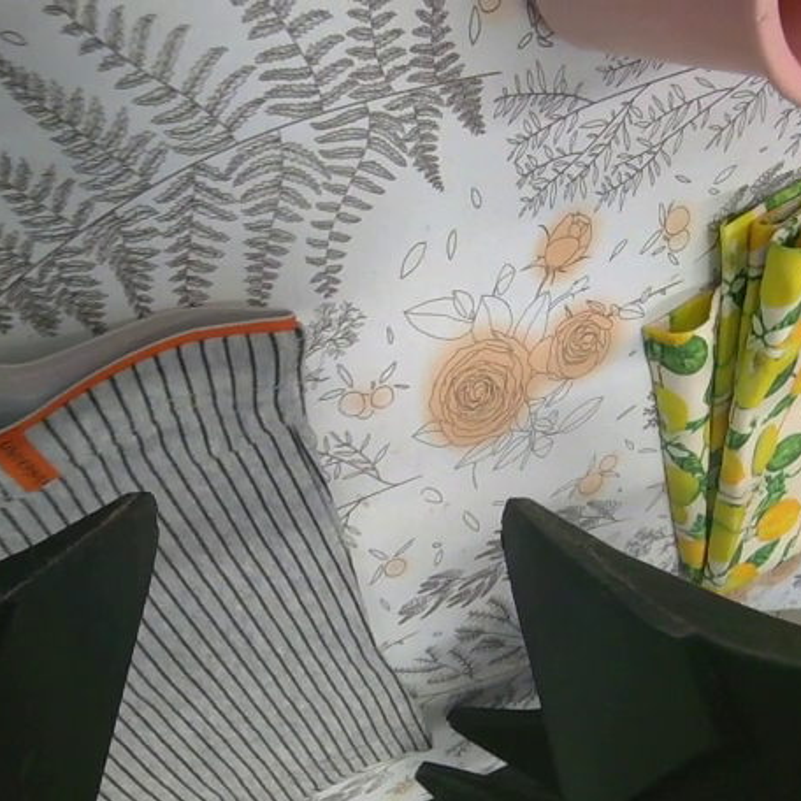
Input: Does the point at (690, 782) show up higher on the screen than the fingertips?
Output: No.
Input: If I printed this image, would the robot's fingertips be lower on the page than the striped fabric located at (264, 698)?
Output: No.
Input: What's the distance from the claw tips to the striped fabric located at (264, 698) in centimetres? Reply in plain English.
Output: Straight-line range from the fingertips to the striped fabric located at (264, 698): 16.0 centimetres.
